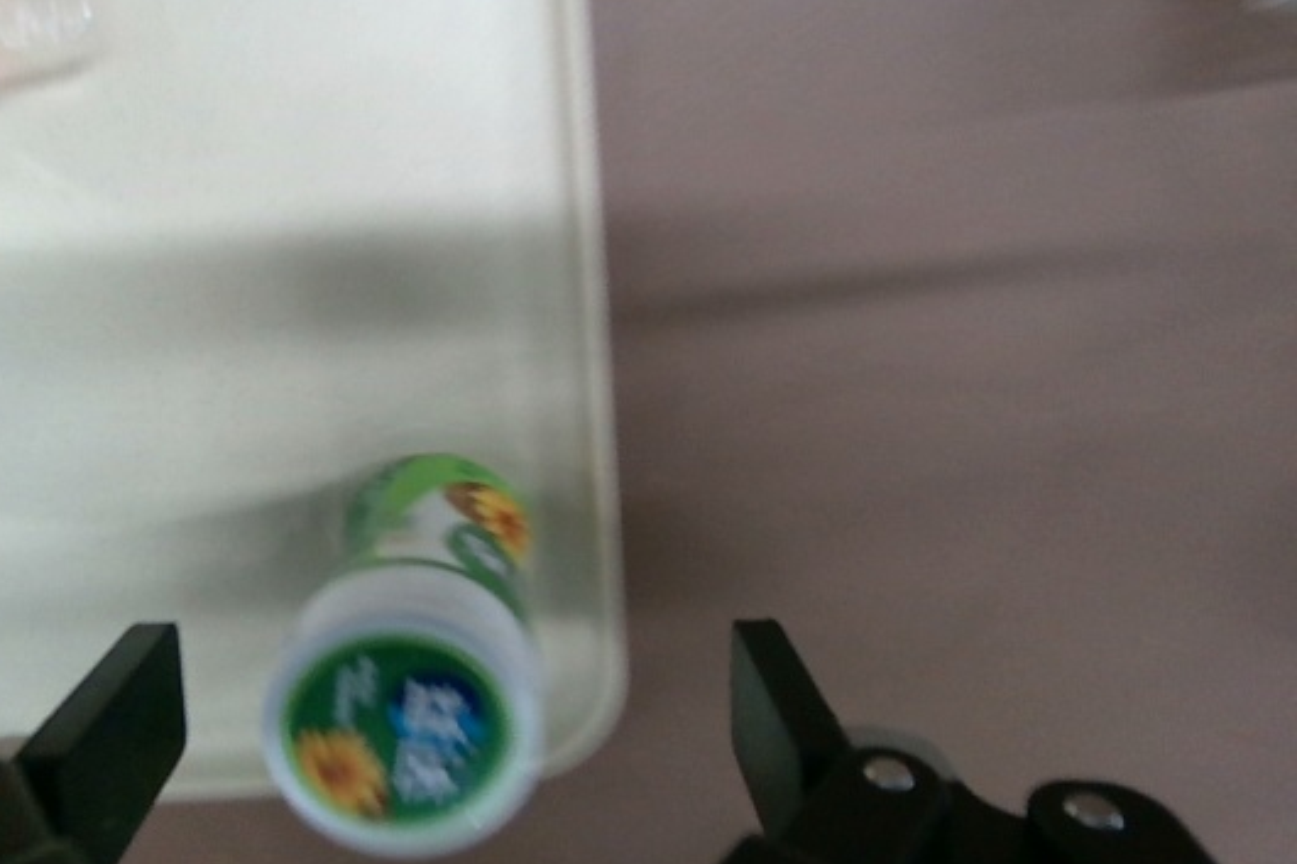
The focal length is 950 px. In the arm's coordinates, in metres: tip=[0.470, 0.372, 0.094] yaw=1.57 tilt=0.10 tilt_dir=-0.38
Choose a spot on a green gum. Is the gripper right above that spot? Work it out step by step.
Green gum: pixel (409, 701)
Spot straight below the gripper: (503, 421)
Offset right in the image ≈ -0.014 m
Offset up in the image ≈ -0.028 m
Image right, in the arm's axes = (cos(yaw), sin(yaw)) = (cos(1.57), sin(1.57)) = (0.001, 1.000)
Image up, in the arm's axes = (-sin(yaw), cos(yaw)) = (-1.000, 0.001)
Move = offset right * image right + offset up * image up = -0.014 * (0.001, 1.000) + (-0.028) * (-1.000, 0.001) = (0.028, -0.014) m
Goal = tip + move = (0.470, 0.372) + (0.028, -0.014) = (0.498, 0.358) m
Distance to move = sqrt(0.028^2 + (-0.014)^2) = 0.031 m
Lined up (within 0.02 m)? 0.031 >= 0.02, so no
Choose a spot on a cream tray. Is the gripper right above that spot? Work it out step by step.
Cream tray: pixel (346, 86)
Spot straight below the gripper: (503, 421)
Offset right in the image ≈ -0.036 m
Offset up in the image ≈ 0.089 m
Image right, in the arm's axes = (cos(yaw), sin(yaw)) = (cos(1.57), sin(1.57)) = (0.001, 1.000)
Image up, in the arm's axes = (-sin(yaw), cos(yaw)) = (-1.000, 0.001)
Move = offset right * image right + offset up * image up = -0.036 * (0.001, 1.000) + 0.089 * (-1.000, 0.001) = (-0.089, -0.036) m
Goal = tip + move = (0.470, 0.372) + (-0.089, -0.036) = (0.381, 0.336) m
Distance to move = sqrt((-0.089)^2 + (-0.036)^2) = 0.096 m
Lined up (within 0.02 m)? 0.096 >= 0.02, so no
